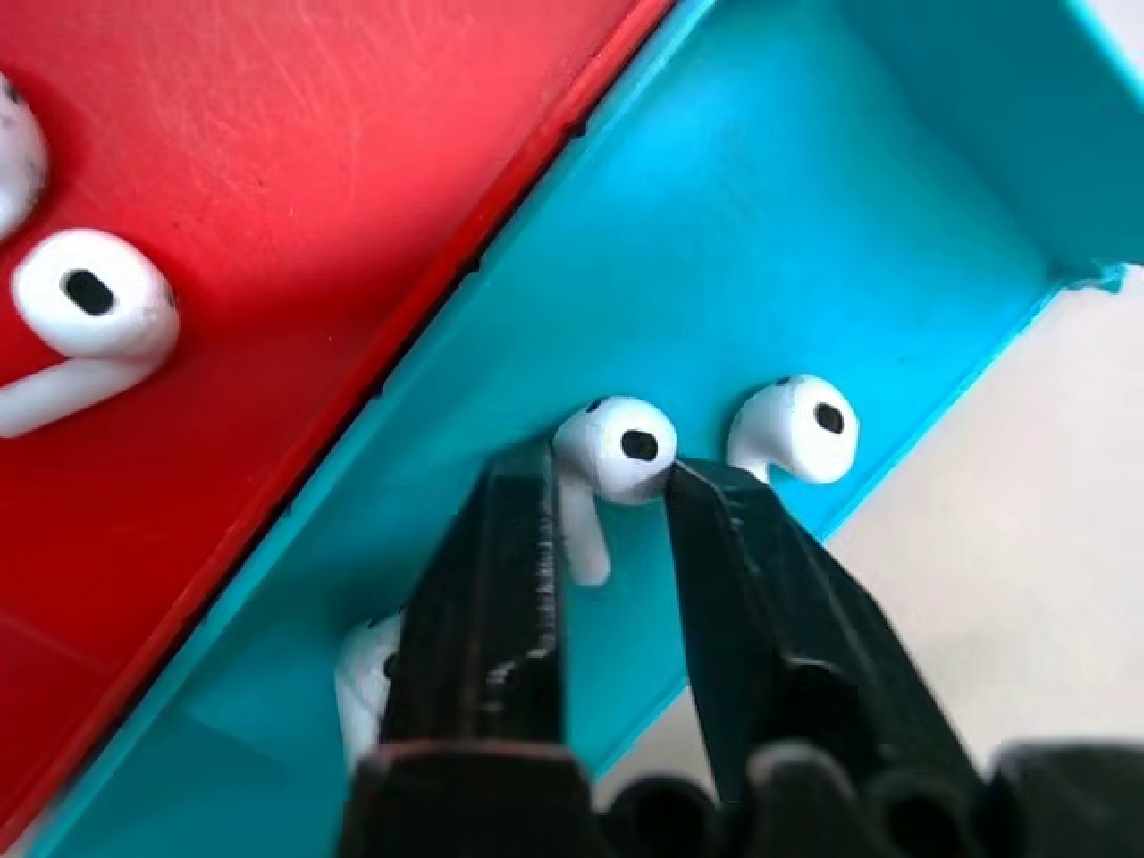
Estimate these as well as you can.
The glossy white rounded earbud case near (x=796, y=424), when compared with the small glossy white earbud in the photo, sits on the right.
Sliding the glossy white rounded earbud case near (x=796, y=424) over to the small glossy white earbud would move it in the image in this vertical direction: up.
